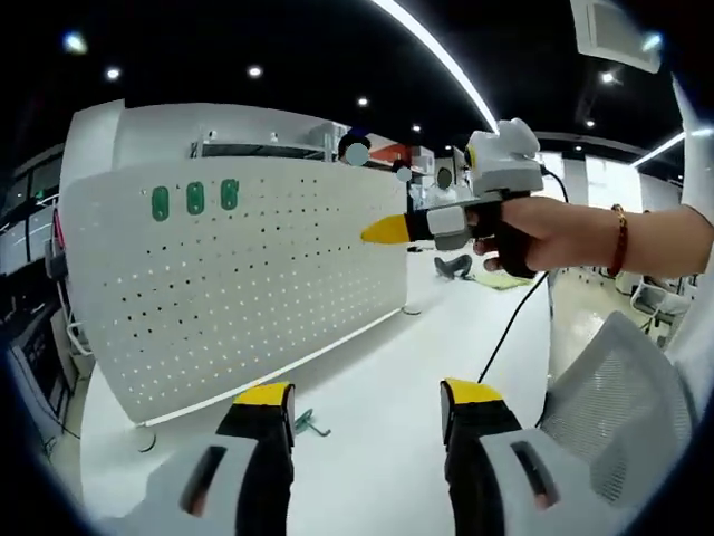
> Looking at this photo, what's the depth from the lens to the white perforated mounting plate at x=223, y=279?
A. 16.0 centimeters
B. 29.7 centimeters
B
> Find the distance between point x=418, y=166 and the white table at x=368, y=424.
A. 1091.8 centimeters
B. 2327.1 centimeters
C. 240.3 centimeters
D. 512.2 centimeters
D
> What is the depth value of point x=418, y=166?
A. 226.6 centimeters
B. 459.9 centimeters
B
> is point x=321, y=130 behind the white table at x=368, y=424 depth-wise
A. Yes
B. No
A
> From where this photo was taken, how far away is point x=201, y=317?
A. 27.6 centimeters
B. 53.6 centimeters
A
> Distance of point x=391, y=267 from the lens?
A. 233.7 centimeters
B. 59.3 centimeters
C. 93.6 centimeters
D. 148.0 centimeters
B
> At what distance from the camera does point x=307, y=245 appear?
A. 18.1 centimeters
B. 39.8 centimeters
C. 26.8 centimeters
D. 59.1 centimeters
B
